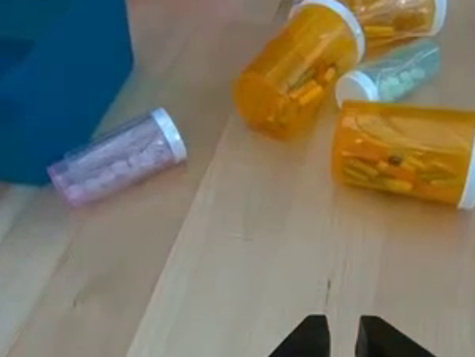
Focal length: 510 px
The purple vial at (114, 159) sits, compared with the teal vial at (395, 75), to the left in the photo.
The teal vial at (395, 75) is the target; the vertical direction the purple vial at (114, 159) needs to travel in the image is up.
